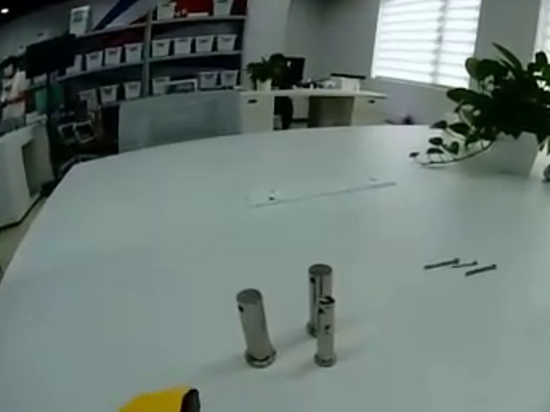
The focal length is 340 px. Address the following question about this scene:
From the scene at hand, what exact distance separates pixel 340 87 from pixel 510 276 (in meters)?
3.810

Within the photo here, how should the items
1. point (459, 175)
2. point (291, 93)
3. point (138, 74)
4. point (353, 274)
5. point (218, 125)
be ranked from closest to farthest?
point (353, 274)
point (459, 175)
point (218, 125)
point (291, 93)
point (138, 74)

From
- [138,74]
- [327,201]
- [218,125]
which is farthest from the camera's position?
[138,74]

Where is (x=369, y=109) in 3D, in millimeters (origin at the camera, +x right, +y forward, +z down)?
(939, 3370, -1025)

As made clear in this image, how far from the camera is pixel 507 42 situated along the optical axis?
2179mm

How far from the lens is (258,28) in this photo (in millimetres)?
5089

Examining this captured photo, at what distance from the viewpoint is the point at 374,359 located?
25.2 cm

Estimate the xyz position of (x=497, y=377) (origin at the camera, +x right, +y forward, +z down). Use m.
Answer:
(0.176, 0.208, 0.143)

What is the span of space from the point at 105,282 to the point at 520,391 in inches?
17.89

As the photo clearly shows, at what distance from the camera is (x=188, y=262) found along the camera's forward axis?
415 millimetres

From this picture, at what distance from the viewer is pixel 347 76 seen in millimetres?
4024

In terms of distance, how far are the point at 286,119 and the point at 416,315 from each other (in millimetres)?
4002

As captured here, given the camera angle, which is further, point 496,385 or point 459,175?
point 459,175

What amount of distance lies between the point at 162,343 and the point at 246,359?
0.084 meters

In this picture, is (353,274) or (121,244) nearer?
(353,274)

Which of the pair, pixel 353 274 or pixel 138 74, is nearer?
pixel 353 274

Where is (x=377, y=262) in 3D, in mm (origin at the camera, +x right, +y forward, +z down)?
(123, 391, 68)

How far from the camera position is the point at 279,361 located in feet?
0.856

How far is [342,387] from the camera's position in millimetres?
230

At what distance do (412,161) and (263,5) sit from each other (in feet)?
17.441

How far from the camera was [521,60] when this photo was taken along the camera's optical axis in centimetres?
207.2

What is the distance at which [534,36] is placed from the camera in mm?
1904

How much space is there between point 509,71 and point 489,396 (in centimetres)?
85.9
